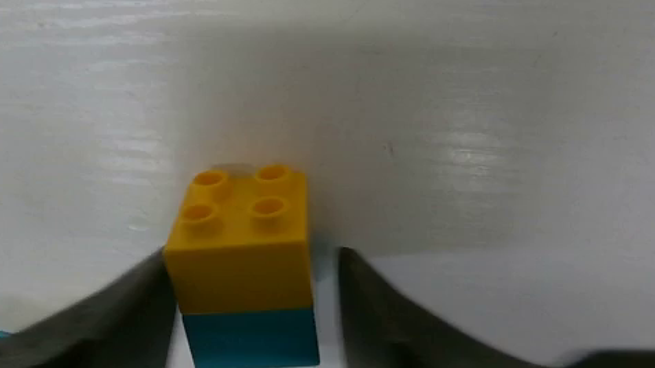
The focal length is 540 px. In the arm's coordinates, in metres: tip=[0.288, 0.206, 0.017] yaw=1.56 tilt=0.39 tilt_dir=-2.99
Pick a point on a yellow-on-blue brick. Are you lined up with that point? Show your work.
Yellow-on-blue brick: pixel (242, 264)
Spot straight below the gripper: (257, 260)
Offset right in the picture ≈ 0.000 m
Offset up in the picture ≈ 0.019 m
Picture right, in the arm's axes = (cos(yaw), sin(yaw)) = (cos(1.56), sin(1.56)) = (0.011, 1.000)
Picture up, in the arm's axes = (-sin(yaw), cos(yaw)) = (-1.000, 0.011)
Move = offset right × picture right + offset up × picture up = 0.000 × (0.011, 1.000) + 0.019 × (-1.000, 0.011) = (-0.019, 0.000) m
New position = tip + move = (0.288, 0.206) + (-0.019, 0.000) = (0.269, 0.206) m
Distance to move = √((-0.019)² + 0.000²) = 0.019 m
Lined up (within 0.02 m)? 0.019 < 0.02, so yes
